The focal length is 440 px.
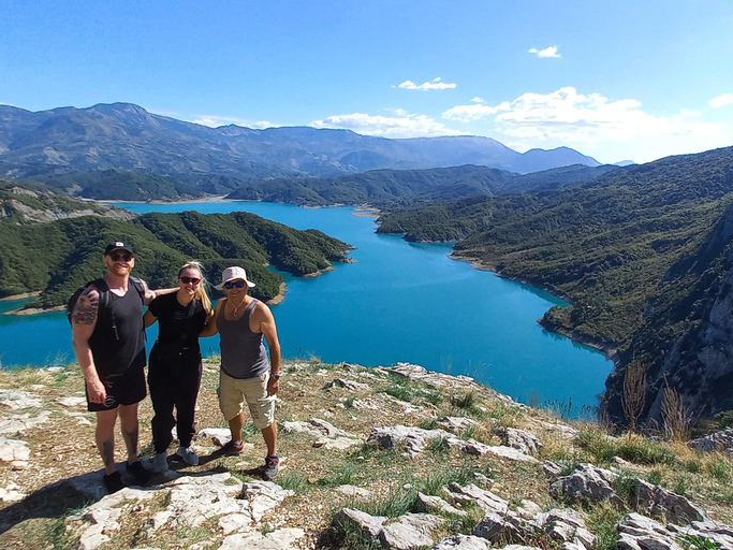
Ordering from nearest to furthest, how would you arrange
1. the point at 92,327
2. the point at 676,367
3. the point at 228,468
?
the point at 92,327, the point at 228,468, the point at 676,367

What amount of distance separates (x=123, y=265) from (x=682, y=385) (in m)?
42.0

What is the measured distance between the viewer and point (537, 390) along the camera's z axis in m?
44.0

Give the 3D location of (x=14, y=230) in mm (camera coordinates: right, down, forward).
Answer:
(-64369, -8130, 81255)

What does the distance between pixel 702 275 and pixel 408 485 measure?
202ft

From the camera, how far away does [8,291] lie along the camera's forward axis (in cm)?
6700

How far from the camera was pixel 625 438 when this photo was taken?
17.6 ft

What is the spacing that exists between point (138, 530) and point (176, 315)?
1.64m

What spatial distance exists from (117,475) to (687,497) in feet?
16.0

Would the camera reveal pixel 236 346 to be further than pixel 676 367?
No

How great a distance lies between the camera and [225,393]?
4126mm

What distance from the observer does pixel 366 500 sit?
359cm

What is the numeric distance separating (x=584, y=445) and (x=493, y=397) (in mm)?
3532

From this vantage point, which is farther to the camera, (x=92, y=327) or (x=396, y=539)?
(x=92, y=327)

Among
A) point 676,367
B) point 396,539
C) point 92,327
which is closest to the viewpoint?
point 396,539

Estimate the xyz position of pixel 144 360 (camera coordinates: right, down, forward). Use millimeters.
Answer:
(-1926, 742, 3826)

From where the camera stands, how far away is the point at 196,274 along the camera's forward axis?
3898mm

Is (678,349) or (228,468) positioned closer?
(228,468)

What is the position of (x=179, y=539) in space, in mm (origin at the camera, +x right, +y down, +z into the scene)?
(-1235, 1753, 2913)

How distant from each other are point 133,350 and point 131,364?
4.8 inches

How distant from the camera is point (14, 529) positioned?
9.94 feet

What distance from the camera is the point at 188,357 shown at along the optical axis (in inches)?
157

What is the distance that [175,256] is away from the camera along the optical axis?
79.9 m
